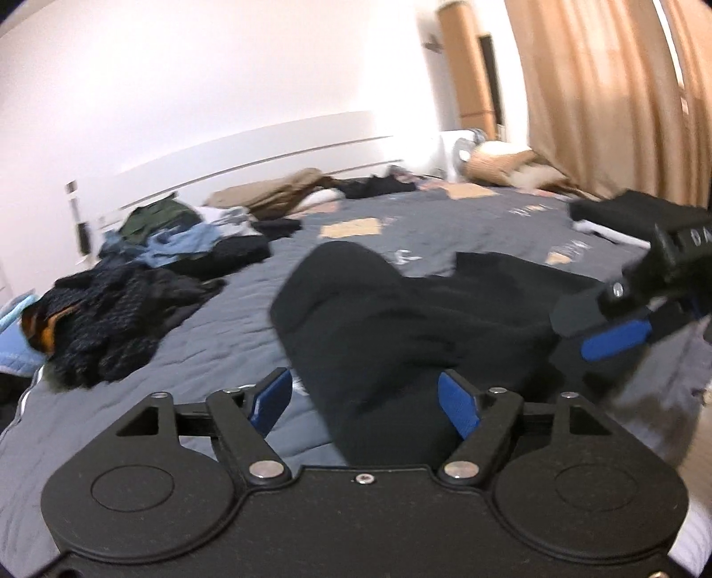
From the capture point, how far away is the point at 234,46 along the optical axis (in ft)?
4.803

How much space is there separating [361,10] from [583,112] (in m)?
1.580

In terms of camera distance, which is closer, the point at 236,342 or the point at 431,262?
the point at 236,342

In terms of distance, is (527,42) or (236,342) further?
(527,42)

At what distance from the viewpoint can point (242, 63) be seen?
4.992 ft

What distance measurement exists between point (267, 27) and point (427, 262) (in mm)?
1939

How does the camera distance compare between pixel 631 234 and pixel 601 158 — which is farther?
pixel 601 158

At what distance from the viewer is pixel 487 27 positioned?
1577mm

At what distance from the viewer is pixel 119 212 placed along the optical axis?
149.3cm

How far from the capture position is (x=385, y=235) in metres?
0.880

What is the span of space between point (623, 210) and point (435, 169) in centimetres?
172.2

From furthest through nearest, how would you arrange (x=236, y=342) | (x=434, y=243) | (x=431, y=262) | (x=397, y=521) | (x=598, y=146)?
(x=598, y=146), (x=434, y=243), (x=431, y=262), (x=236, y=342), (x=397, y=521)

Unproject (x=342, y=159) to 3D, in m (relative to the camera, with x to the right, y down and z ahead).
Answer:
(-0.133, -0.805, 1.896)

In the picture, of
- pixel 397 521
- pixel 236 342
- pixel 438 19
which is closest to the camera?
pixel 397 521

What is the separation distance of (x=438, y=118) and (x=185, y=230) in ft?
6.337

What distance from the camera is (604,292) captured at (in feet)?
0.423

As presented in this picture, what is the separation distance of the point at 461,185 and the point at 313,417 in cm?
123.0

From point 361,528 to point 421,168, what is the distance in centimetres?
229.2

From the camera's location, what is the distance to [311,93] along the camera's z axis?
68.27 inches

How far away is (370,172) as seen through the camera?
197.4 cm

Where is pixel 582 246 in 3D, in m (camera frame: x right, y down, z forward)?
(0.422, -0.090, 0.542)

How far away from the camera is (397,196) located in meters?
1.428

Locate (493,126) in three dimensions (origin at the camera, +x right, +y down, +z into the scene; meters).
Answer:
(0.863, -1.112, 1.912)
